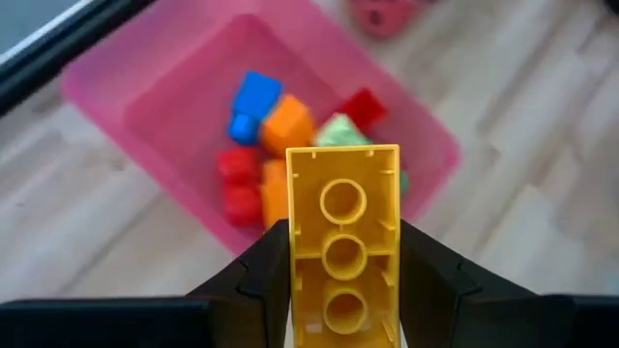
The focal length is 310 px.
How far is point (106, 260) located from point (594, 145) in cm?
53.1

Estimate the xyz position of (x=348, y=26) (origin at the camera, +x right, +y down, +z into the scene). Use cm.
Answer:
(3.9, -16.1, 33.4)

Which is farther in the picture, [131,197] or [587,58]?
[587,58]

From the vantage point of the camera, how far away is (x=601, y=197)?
36.1cm

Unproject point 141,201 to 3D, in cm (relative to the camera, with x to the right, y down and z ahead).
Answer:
(-14.6, 2.1, 26.7)

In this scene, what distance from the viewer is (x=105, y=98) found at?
0.272m

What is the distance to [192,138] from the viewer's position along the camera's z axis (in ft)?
0.929

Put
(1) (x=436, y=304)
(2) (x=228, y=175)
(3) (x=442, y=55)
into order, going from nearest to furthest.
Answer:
1. (1) (x=436, y=304)
2. (2) (x=228, y=175)
3. (3) (x=442, y=55)

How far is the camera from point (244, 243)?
273mm

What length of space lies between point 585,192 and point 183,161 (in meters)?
0.439

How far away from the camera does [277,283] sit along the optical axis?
0.072 metres

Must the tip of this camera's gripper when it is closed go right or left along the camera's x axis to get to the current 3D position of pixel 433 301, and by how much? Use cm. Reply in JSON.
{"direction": "right", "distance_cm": 1.7}

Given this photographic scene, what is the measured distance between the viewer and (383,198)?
0.089 m

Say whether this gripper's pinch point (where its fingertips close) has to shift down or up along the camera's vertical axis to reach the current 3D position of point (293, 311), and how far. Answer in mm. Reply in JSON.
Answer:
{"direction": "down", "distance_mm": 18}

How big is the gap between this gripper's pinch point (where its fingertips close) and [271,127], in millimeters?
140

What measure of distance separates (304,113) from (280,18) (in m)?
0.135

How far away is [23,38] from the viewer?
264 millimetres

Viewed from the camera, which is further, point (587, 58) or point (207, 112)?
point (587, 58)

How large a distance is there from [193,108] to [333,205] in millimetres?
241

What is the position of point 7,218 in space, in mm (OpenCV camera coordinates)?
(-242, 33, 246)

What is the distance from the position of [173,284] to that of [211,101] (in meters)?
0.166

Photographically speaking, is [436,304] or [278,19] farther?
[278,19]

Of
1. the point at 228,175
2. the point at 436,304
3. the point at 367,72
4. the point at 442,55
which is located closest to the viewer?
the point at 436,304

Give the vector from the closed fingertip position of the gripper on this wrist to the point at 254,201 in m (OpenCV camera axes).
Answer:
(-0.056, 0.001, 0.142)

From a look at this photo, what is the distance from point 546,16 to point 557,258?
0.973 ft

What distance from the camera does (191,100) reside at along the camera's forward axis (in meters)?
0.288

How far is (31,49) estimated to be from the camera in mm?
260
